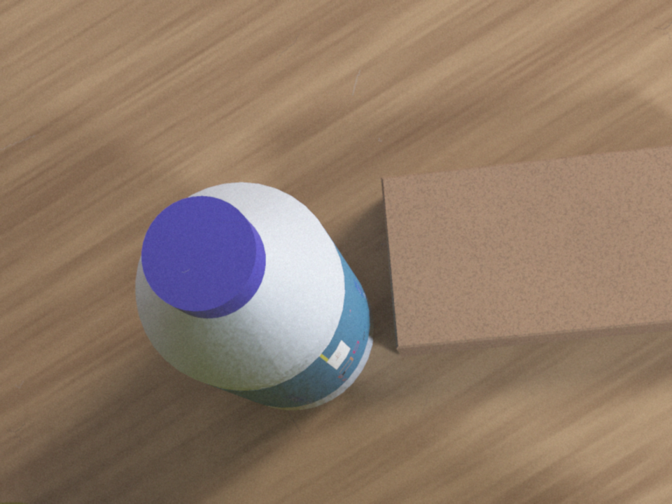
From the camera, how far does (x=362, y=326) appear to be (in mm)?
394

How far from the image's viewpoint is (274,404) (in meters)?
0.40

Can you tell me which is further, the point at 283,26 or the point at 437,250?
the point at 283,26

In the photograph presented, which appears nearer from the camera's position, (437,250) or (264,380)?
(264,380)

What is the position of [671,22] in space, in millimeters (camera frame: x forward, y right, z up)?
(437, 126, 86)

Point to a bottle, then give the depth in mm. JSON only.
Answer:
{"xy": [253, 297], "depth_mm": 308}

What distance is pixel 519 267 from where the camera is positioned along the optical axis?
0.40m

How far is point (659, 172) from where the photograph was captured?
0.40 metres

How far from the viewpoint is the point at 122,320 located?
443 mm

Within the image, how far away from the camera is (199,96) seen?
1.500 feet

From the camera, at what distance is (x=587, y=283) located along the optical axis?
1.304 ft

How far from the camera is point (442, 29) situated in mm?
449

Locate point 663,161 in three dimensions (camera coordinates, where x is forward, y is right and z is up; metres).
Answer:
(0.402, 0.113, 0.031)

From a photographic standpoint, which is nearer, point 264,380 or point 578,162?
point 264,380

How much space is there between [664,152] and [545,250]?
2.11 inches

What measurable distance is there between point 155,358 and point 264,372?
0.12 meters

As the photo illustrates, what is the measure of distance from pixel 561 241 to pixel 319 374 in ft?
0.33
